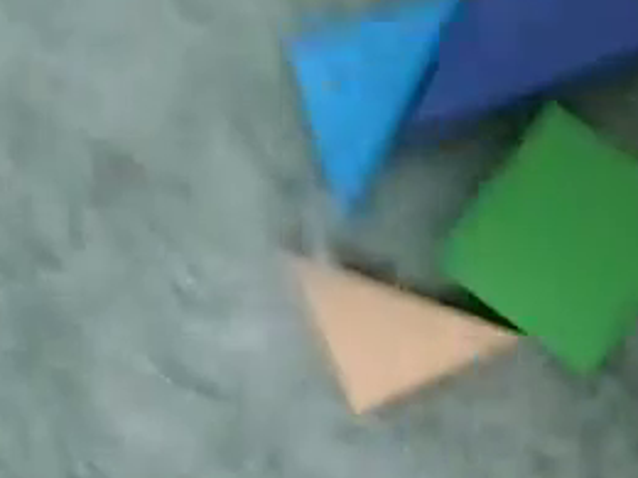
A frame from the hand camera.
**Length of the straight line joining the point at (295, 442) and the green square located at (575, 236)? [centimetres] Use a full sentence.**
The segment joining the point at (295, 442) and the green square located at (575, 236) has a length of 6.3 cm.

**Distance of the green square located at (575, 236) from the lens? [centimetres] Use a full sentence.**
Along the camera's viewing axis, the green square located at (575, 236) is 19.2 cm out.

**Is the gap between the camera and the point at (30, 393) smaller than 46 cm?**
Yes

**I'd like the distance from the camera to the point at (418, 283). [centimetres] Use a full sentence.**
In this image, the depth of the point at (418, 283) is roughly 20.3 cm.

**Now find how far the point at (418, 283) is from the point at (413, 214). [centimetres] Use a full sentence.**
The straight-line distance between the point at (413, 214) and the point at (418, 283) is 1.2 cm.

**How far is the point at (30, 393) from the point at (172, 77)? [centimetres] Reply in plain English.**
Straight-line distance, the point at (30, 393) to the point at (172, 77): 6.5 cm.

**What's the straight distance from the point at (452, 133) over to the point at (580, 226)? [centimetres] Use a full sentence.**
The real-world distance between the point at (452, 133) and the point at (580, 226) is approximately 2.9 cm.

**In this picture, how far from the camera is the point at (172, 77)? [centimetres] Use a full sentence.**
The z-distance from the camera to the point at (172, 77) is 20.9 cm.

